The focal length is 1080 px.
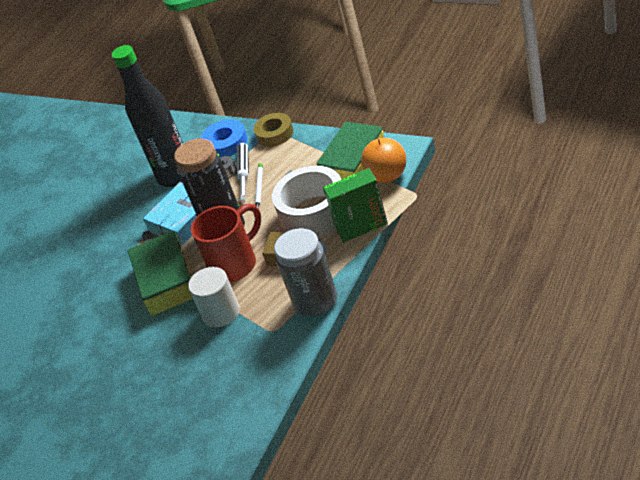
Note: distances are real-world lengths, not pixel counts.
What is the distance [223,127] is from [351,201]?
350mm

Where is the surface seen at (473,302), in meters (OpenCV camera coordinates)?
(0.318, 0.129, 2.228)

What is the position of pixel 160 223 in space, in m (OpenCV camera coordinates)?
(-0.229, -0.024, 1.545)

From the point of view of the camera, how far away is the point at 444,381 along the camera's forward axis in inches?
82.75

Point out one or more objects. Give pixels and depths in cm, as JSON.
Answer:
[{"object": "sponge", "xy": [349, 148], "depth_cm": 157.0}]

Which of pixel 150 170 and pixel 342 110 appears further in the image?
pixel 342 110

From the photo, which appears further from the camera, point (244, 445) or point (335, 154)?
point (335, 154)

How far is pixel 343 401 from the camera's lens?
83.67 inches

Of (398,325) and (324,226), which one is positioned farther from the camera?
(398,325)

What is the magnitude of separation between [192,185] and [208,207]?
43mm

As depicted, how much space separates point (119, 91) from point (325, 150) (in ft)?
5.477

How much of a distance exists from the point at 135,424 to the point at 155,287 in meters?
0.198

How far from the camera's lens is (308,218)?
1460mm

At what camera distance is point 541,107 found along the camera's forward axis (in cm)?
254.7

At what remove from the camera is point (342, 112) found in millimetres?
2793

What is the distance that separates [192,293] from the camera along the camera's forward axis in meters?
1.377

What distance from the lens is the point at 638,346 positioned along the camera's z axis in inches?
80.83

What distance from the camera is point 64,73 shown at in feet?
10.683
